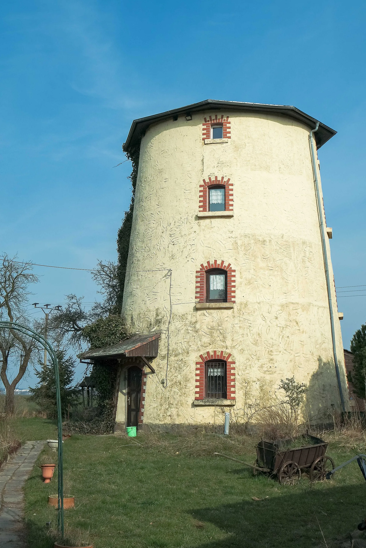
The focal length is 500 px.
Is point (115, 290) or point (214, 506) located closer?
point (214, 506)

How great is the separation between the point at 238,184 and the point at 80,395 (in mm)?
16271

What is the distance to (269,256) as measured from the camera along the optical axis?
1980 cm

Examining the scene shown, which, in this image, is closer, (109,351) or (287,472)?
(287,472)

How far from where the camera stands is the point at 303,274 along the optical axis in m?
20.1

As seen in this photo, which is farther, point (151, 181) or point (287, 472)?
point (151, 181)

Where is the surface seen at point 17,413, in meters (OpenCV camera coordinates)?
(-9.79, 8.24, 29.74)

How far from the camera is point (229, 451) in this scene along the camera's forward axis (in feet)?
48.9

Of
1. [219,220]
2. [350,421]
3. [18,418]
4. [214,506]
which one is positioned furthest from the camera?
[18,418]

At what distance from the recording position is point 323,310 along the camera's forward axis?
20.4 metres

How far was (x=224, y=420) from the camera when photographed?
59.3 feet

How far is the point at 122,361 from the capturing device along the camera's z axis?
20853 millimetres

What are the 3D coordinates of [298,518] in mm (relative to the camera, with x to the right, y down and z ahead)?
(1982, 4215, 8647)

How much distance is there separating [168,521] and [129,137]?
19635 millimetres

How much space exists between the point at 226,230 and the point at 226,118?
5.05 m

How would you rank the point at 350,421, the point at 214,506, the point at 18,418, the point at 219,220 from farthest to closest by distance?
1. the point at 18,418
2. the point at 219,220
3. the point at 350,421
4. the point at 214,506

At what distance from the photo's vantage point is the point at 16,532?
24.5 feet

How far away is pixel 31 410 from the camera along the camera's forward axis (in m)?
31.6

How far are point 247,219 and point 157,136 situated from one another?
6042 millimetres

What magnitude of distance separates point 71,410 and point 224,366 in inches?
517

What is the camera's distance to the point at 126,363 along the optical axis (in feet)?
67.9

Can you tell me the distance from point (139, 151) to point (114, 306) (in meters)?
7.83

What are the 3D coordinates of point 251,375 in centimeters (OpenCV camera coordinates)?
(252, 375, 1851)
